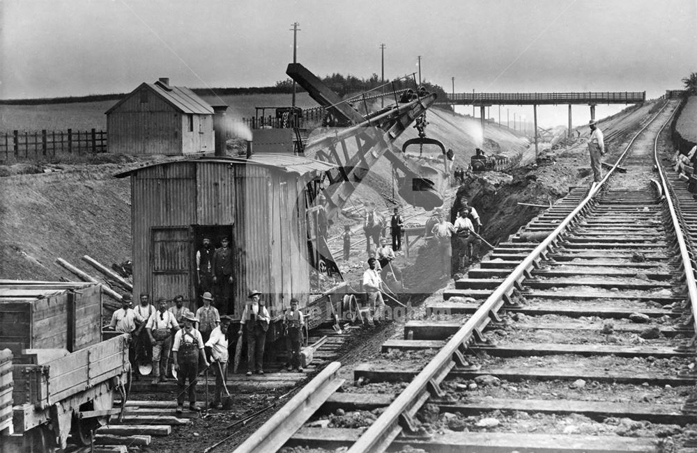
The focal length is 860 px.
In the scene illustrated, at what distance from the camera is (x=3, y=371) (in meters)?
8.61

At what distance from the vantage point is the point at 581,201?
842 inches

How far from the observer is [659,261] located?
12953 millimetres

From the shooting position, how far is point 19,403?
30.7 ft

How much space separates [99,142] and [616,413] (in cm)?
4301

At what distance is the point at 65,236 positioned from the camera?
90.7 feet

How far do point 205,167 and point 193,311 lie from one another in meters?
2.76

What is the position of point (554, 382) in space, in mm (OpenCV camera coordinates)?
(1689, 1281, 7031)

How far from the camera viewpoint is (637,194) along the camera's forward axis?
23.3 metres

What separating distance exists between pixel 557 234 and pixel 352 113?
994cm

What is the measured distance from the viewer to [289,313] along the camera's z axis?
1647cm

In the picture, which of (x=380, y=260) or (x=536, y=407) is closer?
(x=536, y=407)

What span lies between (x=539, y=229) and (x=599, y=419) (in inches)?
427

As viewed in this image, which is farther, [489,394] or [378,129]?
[378,129]

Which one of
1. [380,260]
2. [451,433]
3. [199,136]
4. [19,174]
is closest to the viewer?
[451,433]

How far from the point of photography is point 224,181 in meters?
16.3

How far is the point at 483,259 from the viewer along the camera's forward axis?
13.8 m

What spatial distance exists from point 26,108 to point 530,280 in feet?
166

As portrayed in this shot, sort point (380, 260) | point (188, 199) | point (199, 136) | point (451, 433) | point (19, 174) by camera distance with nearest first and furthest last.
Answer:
point (451, 433)
point (188, 199)
point (380, 260)
point (19, 174)
point (199, 136)

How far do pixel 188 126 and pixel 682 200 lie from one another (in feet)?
85.4

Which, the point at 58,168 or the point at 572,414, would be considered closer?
the point at 572,414

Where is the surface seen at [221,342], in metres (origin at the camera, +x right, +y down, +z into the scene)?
(-2.03, 1.86, 13.75)

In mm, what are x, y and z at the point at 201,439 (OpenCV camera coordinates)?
(-2038, 2962, 11906)
